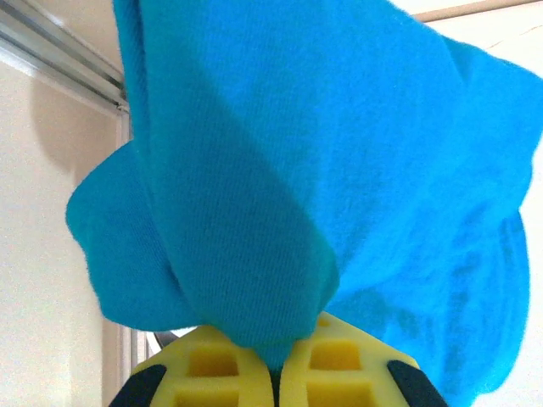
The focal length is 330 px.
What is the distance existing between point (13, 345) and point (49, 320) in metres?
0.034

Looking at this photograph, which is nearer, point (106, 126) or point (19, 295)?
point (19, 295)

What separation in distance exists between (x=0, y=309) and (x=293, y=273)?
295 millimetres

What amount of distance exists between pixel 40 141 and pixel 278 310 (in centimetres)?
32.9

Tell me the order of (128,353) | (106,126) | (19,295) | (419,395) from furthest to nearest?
(106,126) > (128,353) > (19,295) > (419,395)

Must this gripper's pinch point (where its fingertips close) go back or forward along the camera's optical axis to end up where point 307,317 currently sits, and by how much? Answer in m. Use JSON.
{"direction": "back", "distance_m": 0.031}

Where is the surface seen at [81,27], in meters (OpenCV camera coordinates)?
(-0.176, -0.162, 0.304)

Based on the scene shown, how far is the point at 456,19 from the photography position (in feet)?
0.976

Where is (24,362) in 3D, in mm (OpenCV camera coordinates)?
(-200, 129, 267)

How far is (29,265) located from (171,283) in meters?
0.279

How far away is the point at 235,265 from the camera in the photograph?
0.060 metres

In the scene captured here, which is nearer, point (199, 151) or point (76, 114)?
point (199, 151)

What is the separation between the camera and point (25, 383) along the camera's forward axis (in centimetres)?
26.6

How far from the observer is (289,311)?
61 mm

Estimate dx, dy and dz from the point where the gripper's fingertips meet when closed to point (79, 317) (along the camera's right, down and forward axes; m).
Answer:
(-0.189, 0.077, 0.229)

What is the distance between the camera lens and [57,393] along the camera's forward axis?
0.957 feet

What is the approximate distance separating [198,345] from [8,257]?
10.79 inches

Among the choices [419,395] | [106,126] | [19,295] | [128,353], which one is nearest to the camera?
[419,395]

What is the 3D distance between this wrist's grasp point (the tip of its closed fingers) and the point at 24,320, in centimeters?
27.7

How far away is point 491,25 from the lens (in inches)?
11.41

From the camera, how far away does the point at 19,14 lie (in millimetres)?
268

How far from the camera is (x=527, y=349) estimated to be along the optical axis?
0.257m

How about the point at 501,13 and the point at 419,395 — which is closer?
the point at 419,395

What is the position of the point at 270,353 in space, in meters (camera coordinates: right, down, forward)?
(0.000, 0.030, 0.067)

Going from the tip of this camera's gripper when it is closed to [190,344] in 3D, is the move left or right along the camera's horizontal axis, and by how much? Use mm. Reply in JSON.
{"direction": "left", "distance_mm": 19}

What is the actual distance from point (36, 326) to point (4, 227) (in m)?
0.088

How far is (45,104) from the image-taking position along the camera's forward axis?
309 mm
